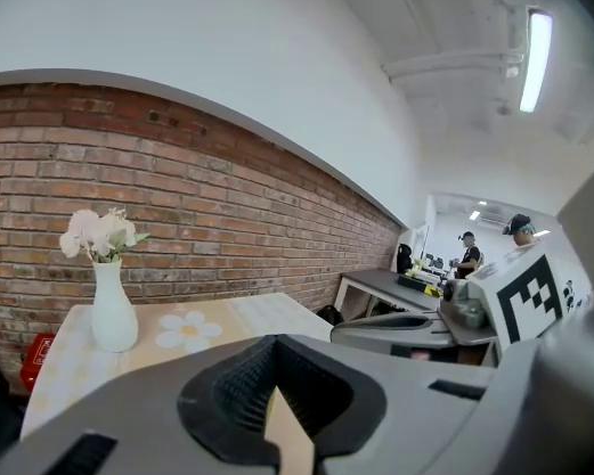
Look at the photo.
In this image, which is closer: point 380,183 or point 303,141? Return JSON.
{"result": "point 303,141"}
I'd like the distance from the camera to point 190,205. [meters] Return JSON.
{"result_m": 0.578}
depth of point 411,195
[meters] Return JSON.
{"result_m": 2.234}
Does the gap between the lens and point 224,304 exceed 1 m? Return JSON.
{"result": false}
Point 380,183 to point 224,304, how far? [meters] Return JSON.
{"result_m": 1.462}
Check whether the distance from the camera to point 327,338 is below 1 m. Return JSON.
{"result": true}
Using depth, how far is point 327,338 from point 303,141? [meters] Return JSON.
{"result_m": 0.798}
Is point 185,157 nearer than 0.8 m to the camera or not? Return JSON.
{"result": true}
